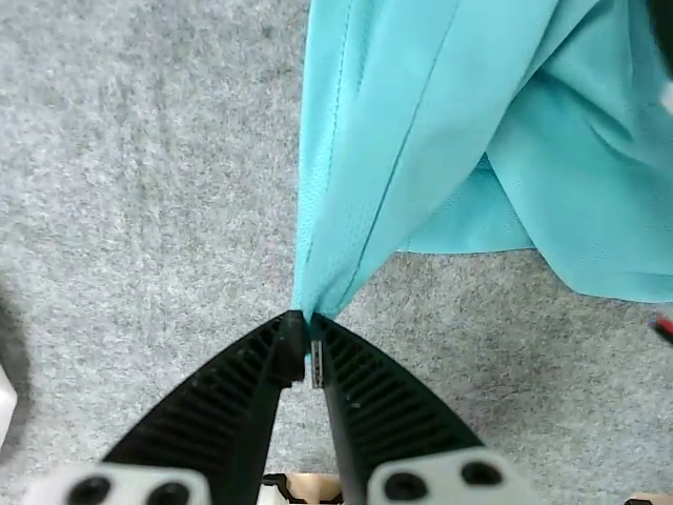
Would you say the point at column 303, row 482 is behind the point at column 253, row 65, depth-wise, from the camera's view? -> yes
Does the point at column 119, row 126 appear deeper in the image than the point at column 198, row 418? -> yes
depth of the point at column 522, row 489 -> Close to 2.8 inches.
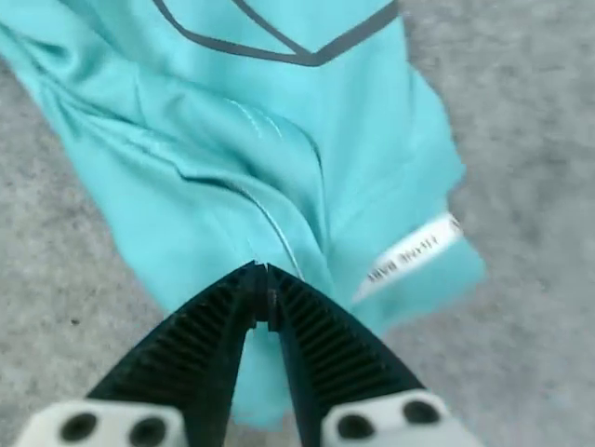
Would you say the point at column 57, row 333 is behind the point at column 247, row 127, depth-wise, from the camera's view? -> yes
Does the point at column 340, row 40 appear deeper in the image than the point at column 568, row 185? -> no
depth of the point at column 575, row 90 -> Close to 6.5 inches.
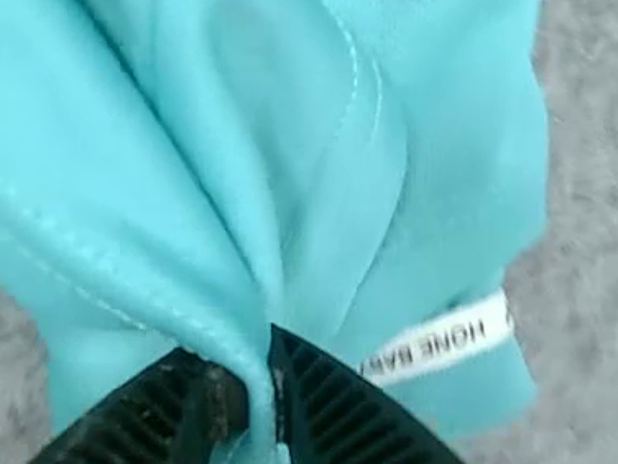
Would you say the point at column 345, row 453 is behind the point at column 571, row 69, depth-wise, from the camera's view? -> no
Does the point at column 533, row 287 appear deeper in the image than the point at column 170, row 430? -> yes
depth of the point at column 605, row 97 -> Close to 7.4 inches.
